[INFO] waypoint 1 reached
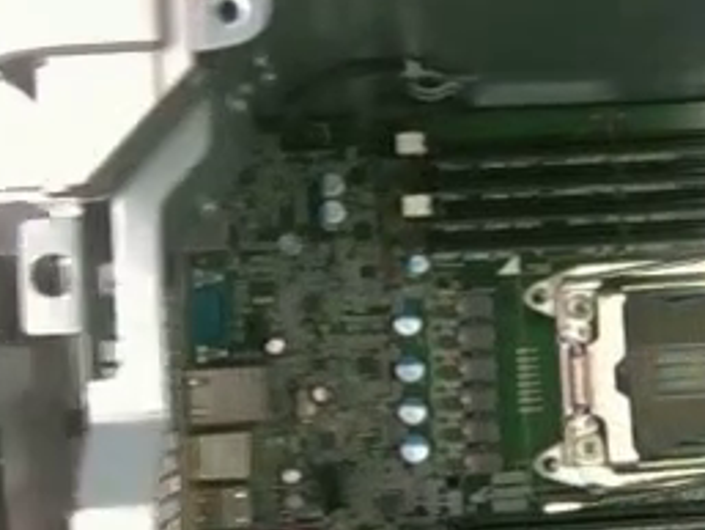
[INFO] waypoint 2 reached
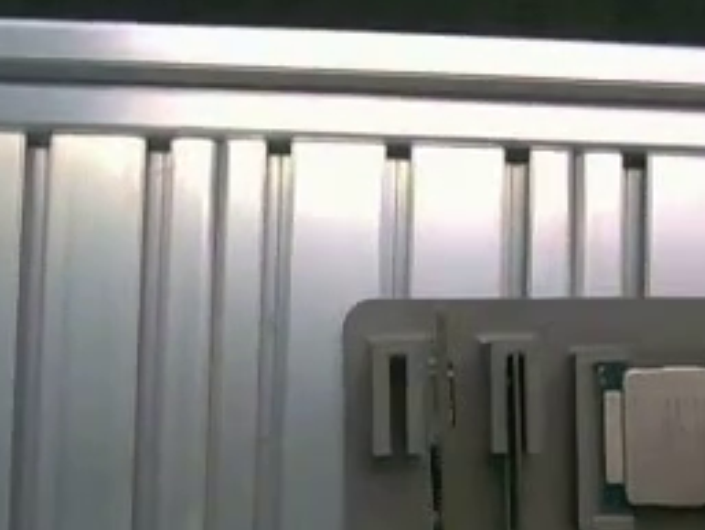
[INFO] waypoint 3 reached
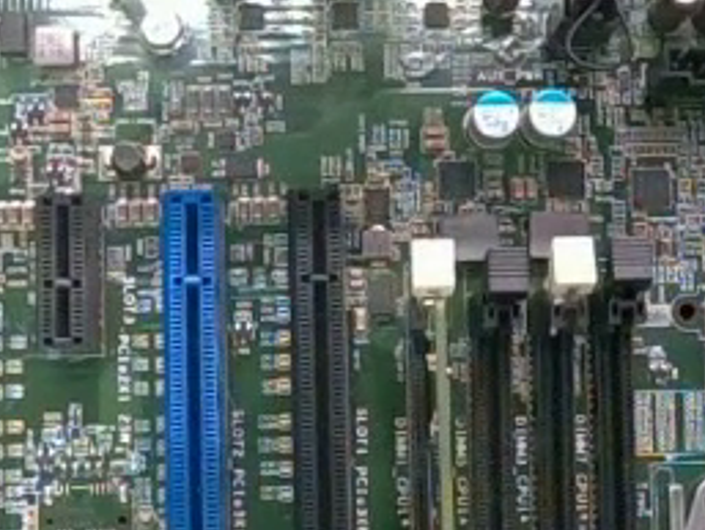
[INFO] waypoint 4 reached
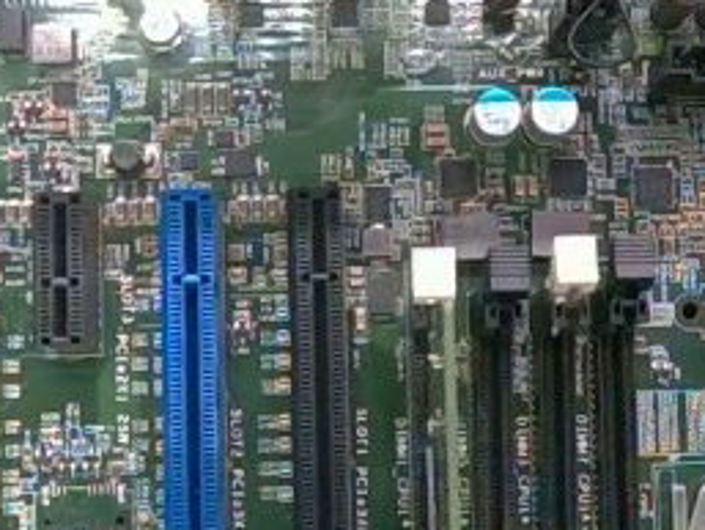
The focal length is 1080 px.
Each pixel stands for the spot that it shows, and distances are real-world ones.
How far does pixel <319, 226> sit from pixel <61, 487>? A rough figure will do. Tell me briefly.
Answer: I get 6 centimeters.
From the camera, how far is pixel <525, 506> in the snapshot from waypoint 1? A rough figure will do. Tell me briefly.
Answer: Roughly 35 centimeters from the viewpoint.
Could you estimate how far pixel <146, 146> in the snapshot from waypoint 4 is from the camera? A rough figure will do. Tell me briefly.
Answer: It's roughly 18 centimeters from the lens.
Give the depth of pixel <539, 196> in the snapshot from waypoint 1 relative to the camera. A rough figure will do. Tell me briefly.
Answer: Roughly 36 centimeters from the viewpoint.
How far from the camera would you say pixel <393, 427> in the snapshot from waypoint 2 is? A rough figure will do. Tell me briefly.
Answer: Looks like 34 centimeters.
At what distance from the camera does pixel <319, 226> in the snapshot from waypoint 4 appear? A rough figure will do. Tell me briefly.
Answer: About 18 centimeters from the camera.
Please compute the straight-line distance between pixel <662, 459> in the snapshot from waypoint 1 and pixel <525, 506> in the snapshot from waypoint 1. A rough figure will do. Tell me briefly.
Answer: Estimated: 5 centimeters.
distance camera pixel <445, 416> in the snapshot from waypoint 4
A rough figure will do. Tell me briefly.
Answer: It's 15 centimeters away.
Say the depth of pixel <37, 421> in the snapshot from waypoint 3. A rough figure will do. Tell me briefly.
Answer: It's about 18 centimeters away.
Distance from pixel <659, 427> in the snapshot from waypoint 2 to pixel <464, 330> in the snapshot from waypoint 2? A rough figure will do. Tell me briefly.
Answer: About 7 centimeters, straight-line.
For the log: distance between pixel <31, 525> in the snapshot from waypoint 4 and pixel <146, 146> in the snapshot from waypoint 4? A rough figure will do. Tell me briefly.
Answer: Around 7 centimeters, point to point.
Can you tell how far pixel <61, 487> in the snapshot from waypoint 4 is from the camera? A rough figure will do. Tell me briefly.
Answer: I'd say 18 centimeters.
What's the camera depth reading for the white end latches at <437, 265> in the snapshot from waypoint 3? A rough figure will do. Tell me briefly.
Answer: 17 centimeters.
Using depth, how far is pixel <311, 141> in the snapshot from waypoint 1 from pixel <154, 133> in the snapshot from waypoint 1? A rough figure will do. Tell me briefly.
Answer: I'd say 14 centimeters.
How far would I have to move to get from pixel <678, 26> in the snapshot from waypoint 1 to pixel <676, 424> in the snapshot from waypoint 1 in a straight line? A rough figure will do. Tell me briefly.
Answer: About 14 centimeters.
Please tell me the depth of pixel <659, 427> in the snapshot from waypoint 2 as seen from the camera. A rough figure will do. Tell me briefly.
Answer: Roughly 33 centimeters.
